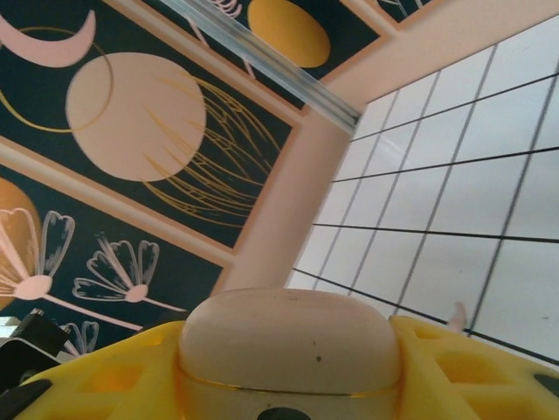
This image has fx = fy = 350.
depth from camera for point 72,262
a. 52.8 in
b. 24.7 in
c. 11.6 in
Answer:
b. 24.7 in
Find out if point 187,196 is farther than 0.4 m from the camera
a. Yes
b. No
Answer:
a. Yes
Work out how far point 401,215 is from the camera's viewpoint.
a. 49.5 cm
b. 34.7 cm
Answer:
a. 49.5 cm
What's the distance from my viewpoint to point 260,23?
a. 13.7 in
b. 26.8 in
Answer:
b. 26.8 in
